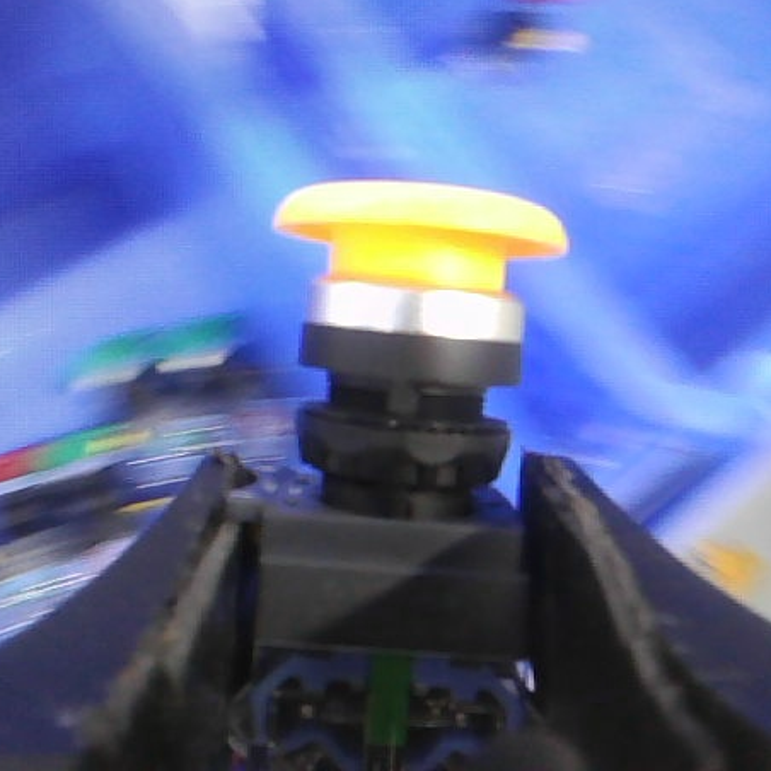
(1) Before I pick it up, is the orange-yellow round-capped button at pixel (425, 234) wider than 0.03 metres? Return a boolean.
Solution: False
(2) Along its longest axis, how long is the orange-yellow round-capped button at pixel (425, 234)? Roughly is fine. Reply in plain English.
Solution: The longest measurement of the orange-yellow round-capped button at pixel (425, 234) is around 0.04 metres.
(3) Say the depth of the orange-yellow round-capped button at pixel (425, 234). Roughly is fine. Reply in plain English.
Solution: From the viewpoint of this photo, the orange-yellow round-capped button at pixel (425, 234) is 0.10 metres away.
